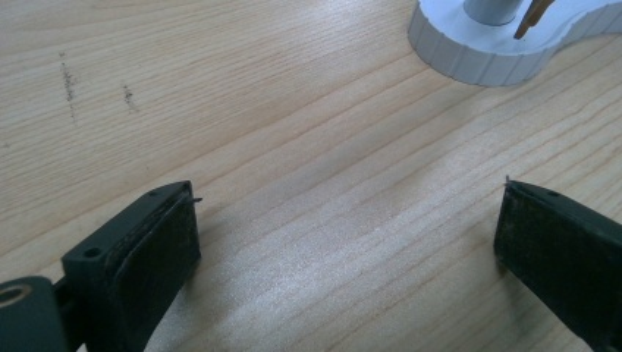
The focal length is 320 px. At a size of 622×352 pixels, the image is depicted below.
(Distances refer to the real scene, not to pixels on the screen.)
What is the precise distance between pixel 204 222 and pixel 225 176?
0.055ft

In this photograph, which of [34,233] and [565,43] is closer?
[34,233]

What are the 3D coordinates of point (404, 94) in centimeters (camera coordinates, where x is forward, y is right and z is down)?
(12.3, 3.6, -3.1)

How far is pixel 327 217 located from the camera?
0.100m

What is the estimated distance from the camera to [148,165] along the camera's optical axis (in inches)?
4.33

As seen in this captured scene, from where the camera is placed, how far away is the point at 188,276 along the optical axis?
0.303ft

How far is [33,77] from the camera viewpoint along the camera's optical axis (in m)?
0.129

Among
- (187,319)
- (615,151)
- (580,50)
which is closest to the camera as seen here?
(187,319)

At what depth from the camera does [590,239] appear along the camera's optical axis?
6.2cm

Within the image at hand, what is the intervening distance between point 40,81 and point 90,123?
0.034 meters

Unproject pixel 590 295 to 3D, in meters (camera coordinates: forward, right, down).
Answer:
(0.063, 0.055, 0.024)

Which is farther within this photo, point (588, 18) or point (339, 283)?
point (588, 18)

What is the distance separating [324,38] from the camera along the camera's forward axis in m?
0.137

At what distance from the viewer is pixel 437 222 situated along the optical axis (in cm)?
9.9

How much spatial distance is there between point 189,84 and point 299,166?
5.8 cm

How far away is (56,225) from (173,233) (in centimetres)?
5.6

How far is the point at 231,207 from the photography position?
0.102m
